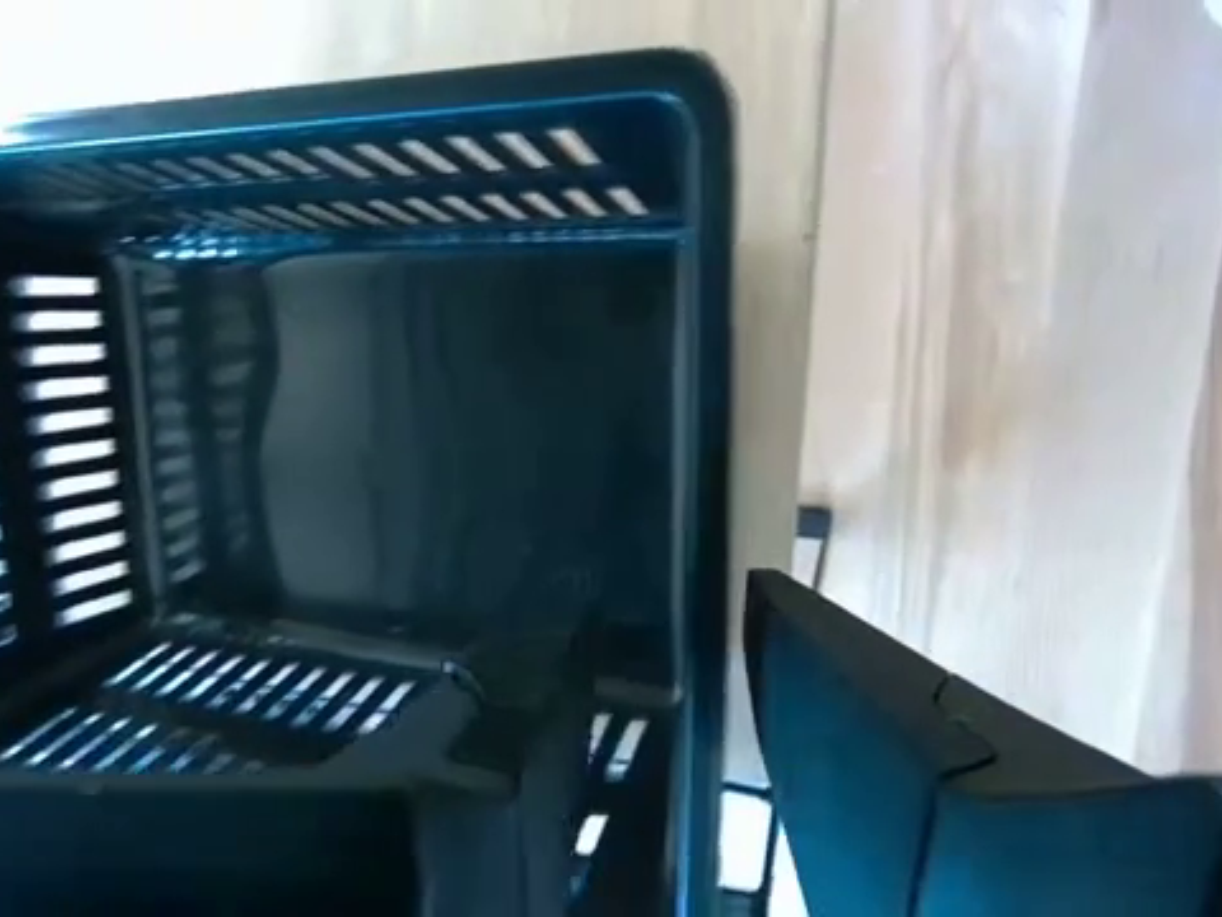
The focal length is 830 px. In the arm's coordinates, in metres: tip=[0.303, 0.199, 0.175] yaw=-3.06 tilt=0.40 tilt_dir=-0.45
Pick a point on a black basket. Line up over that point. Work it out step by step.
Black basket: pixel (299, 408)
Where the gripper would land: (829, 442)
Offset right in the image ≈ -0.097 m
Offset up in the image ≈ 0.022 m
Image right, in the arm's axes = (cos(yaw), sin(yaw)) = (cos(-3.06), sin(-3.06)) = (-0.997, -0.082)
Image up, in the arm's axes = (-sin(yaw), cos(yaw)) = (0.082, -0.997)
Move = offset right × image right + offset up × image up = -0.097 × (-0.997, -0.082) + 0.022 × (0.082, -0.997) = (0.099, -0.014) m
Goal = tip + move = (0.303, 0.199) + (0.099, -0.014) = (0.402, 0.185) m
Distance to move = √(0.099² + (-0.014)²) = 0.100 m
Lined up before the move (within 0.02 m)? 0.100 ≥ 0.02, so no
